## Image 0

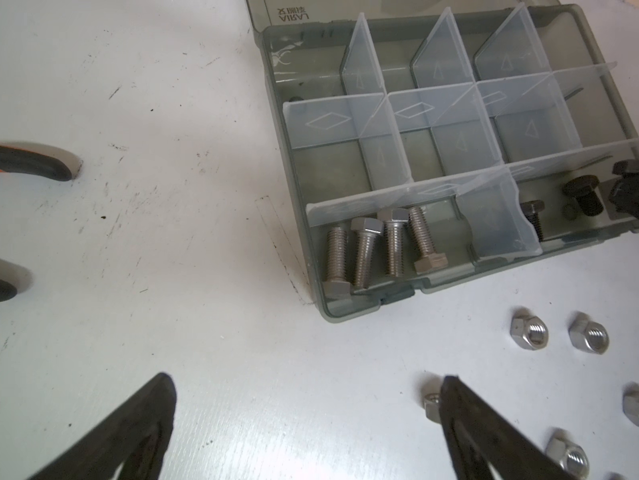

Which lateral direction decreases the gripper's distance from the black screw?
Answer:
Right
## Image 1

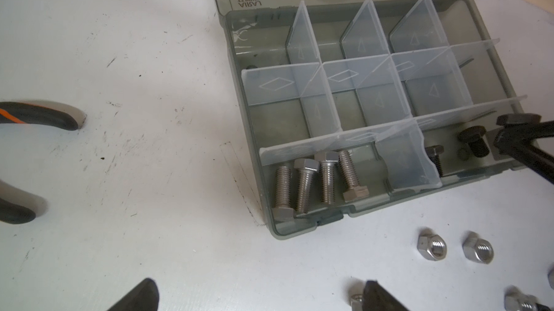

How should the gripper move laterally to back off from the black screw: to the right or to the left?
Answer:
Left
